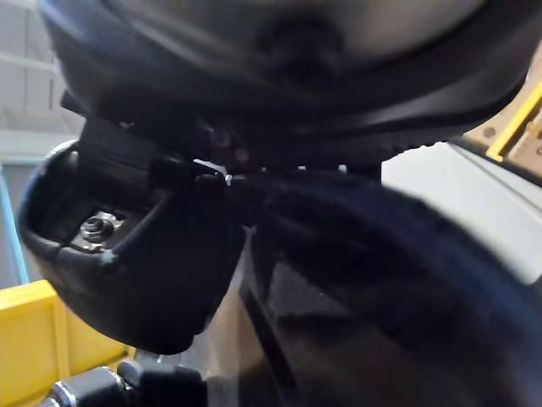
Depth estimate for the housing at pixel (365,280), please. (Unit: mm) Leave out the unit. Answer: 85
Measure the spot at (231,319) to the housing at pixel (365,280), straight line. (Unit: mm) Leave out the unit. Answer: 47
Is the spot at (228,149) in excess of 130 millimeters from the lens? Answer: No
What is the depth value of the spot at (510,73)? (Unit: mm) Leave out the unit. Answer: 55
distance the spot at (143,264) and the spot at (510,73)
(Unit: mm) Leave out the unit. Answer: 95
